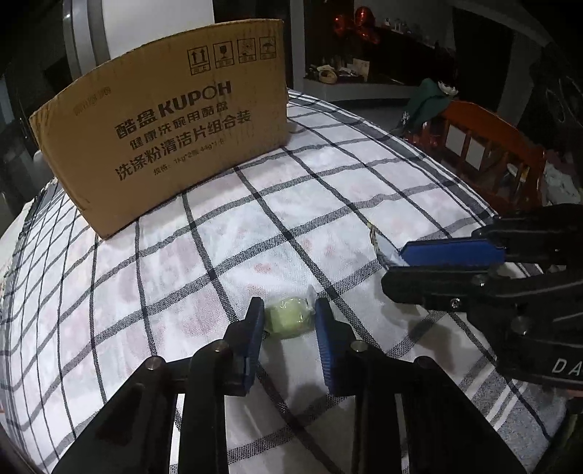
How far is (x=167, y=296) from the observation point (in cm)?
13.9

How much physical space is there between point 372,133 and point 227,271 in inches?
10.51

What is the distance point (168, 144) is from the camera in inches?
6.23

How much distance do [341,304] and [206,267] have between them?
9.5 cm

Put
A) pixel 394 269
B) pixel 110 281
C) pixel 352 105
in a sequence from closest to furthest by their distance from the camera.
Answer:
pixel 394 269, pixel 110 281, pixel 352 105

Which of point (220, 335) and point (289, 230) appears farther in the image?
point (289, 230)

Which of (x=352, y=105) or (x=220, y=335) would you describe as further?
(x=352, y=105)

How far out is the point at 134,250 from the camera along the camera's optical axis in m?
0.164

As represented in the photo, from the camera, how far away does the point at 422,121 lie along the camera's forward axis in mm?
337

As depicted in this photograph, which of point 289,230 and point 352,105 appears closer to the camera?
point 289,230

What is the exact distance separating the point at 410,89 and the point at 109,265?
3440mm

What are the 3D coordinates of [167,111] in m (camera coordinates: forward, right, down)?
(0.136, -0.098, -0.110)

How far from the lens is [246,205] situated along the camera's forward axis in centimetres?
18.7

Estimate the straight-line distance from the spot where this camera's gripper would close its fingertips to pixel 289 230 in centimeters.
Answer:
6.2

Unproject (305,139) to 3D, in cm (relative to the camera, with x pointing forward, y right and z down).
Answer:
(25.6, 2.0, -13.6)

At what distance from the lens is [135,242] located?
0.556 ft

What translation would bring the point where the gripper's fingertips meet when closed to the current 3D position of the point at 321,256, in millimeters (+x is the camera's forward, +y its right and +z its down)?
(23, 23, -29)

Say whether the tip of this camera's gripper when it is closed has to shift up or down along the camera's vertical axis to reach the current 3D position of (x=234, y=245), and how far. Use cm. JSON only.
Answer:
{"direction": "up", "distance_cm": 3.7}

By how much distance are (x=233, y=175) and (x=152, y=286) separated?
133 millimetres

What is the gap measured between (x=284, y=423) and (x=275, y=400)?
1.4 centimetres

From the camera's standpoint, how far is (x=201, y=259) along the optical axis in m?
0.156

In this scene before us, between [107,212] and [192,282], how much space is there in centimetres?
11.7

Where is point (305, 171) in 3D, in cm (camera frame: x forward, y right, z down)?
(21.3, 1.6, -7.6)

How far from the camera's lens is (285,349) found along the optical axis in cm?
11.7

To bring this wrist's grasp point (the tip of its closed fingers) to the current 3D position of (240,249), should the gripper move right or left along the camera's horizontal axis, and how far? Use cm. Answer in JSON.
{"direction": "left", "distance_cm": 3.5}

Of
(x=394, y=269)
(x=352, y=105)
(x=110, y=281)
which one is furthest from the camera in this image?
(x=352, y=105)

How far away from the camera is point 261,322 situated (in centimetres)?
10.7
